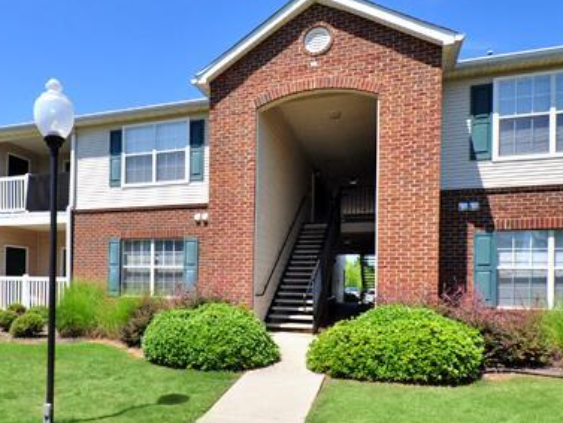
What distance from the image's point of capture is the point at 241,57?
12.1 meters

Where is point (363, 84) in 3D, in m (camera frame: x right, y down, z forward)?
(1.74, -2.75, 11.33)

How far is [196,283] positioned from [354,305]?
9.72 meters

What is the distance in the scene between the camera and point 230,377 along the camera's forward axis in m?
8.43

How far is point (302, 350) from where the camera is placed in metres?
10.3

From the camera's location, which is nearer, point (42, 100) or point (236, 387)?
point (42, 100)

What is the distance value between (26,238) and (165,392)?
43.0 feet

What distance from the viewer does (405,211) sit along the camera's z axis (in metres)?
10.8

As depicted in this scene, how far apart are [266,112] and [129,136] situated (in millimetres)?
4561

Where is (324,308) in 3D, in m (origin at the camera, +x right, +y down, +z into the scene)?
(1.16, 2.69, 14.09)

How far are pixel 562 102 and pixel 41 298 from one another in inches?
566

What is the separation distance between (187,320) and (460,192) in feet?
22.1

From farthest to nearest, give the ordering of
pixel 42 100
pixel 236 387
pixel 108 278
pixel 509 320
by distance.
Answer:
1. pixel 108 278
2. pixel 509 320
3. pixel 236 387
4. pixel 42 100

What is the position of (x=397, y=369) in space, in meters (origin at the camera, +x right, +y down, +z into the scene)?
(1.82, 2.52, 8.20)

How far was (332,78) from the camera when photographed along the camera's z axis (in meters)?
11.5

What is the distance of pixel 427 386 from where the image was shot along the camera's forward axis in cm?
805

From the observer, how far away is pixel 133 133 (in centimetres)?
1443

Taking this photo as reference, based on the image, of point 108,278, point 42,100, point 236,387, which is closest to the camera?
point 42,100

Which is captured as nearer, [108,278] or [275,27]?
[275,27]

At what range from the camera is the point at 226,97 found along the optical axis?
39.9ft

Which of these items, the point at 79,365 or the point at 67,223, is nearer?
the point at 79,365

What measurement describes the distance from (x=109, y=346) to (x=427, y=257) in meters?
7.06

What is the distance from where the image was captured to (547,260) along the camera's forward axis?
11.2 meters
